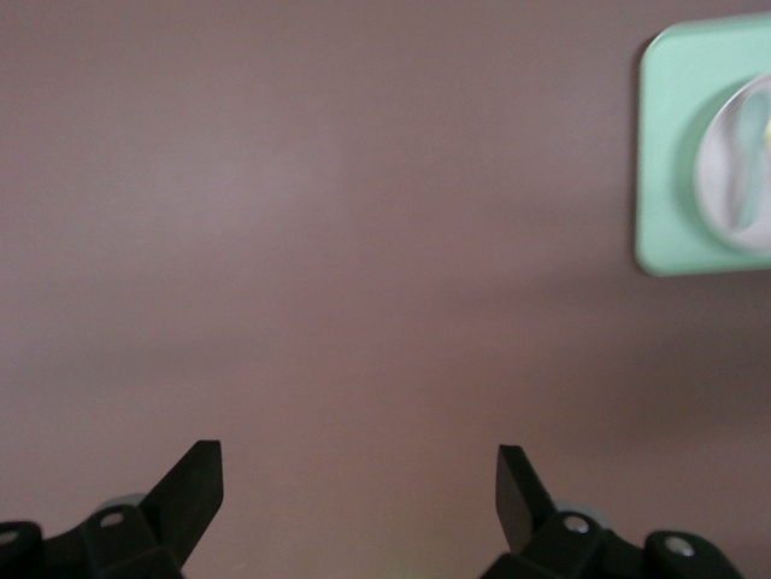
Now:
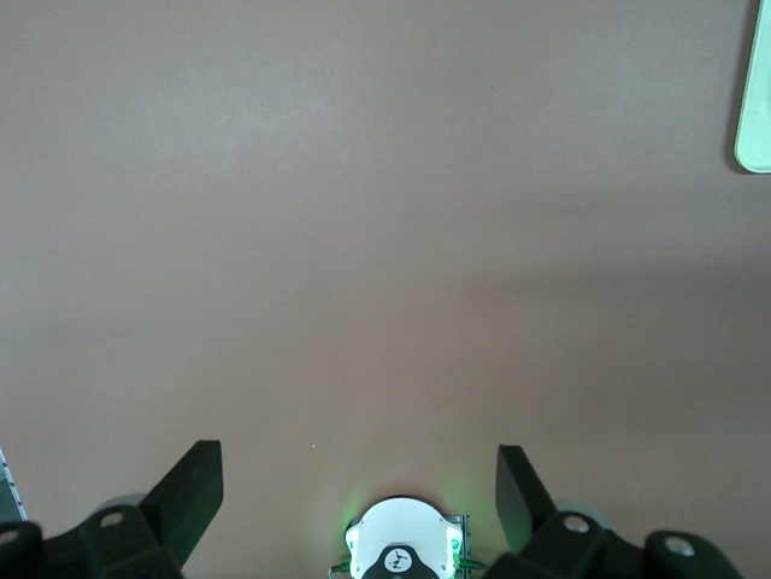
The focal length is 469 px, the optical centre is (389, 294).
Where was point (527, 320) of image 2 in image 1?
[448, 429]
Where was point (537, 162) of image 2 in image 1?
[441, 270]
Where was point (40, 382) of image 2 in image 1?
out of view
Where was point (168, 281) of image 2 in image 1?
[77, 404]
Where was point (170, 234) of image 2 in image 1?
[76, 358]
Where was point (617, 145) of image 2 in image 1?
[520, 250]
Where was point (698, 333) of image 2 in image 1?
[630, 434]
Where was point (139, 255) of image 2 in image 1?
[46, 379]
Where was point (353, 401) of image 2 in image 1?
[277, 518]
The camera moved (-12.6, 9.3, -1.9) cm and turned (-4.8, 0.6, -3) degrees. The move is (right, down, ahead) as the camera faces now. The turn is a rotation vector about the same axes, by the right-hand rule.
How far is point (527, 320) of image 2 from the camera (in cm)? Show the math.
In image 1: (448, 429)
Lens distortion: small
Without the rotation = (448, 429) rotated by (4.8, -0.6, 3) degrees = (436, 390)
Shift in x = 436 - 527 = -91 px
Pixels from centre = 436 - 389 = 47 px
Depth = (focal length × move right - pixels from centre × move ahead) / shift = (469 × (-12.6) - 47 × (-1.9)) / (-91) = (-5909.4 - (-89.3)) / (-91) = -5820.1 / (-91) = 64.0 cm
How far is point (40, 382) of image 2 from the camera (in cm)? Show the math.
In image 1: out of view, so can't triangulate
Estimated depth ≈ 71.4 cm
